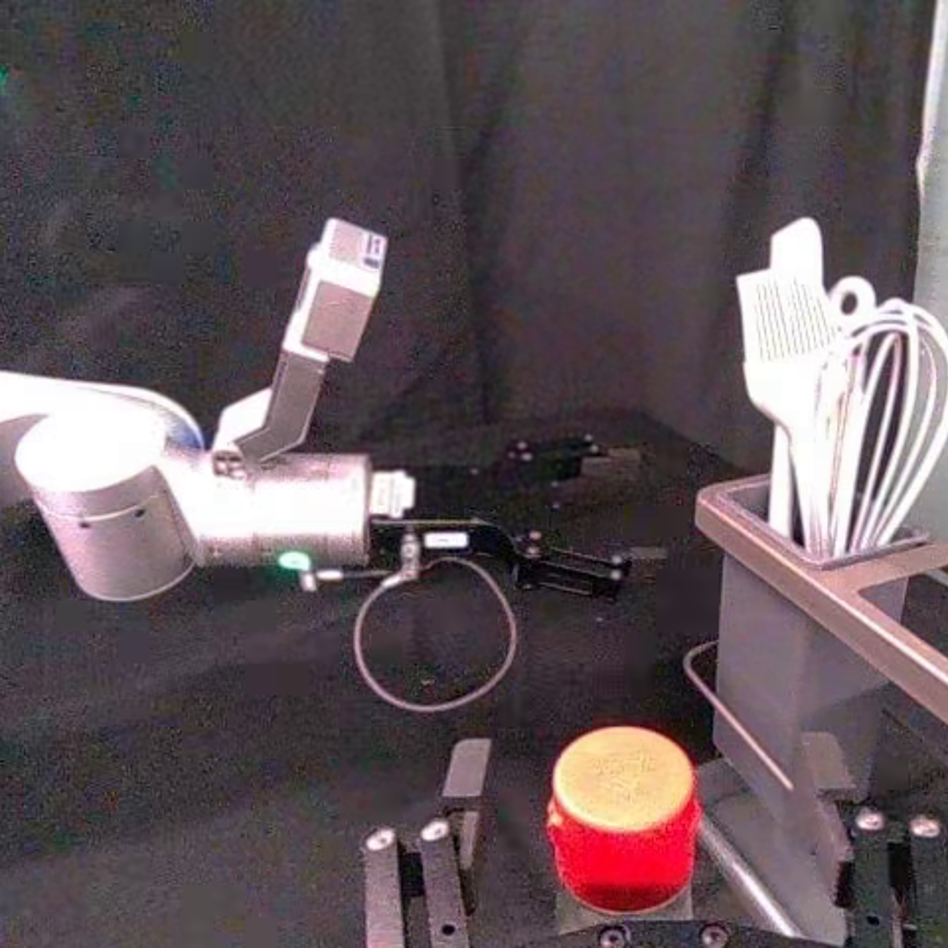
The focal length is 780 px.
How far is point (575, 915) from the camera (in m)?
0.159
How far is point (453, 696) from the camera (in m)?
0.440
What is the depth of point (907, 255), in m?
0.856
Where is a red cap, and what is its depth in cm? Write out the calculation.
Pixel: (625, 822)
Edges: (546, 820), (700, 820)
Span in the image = 700 - 546 = 154 px
True span ≈ 3.1 cm
Distance = focal length · true span / span in the image = 780 · 3.1 / 154 = 15.7 cm
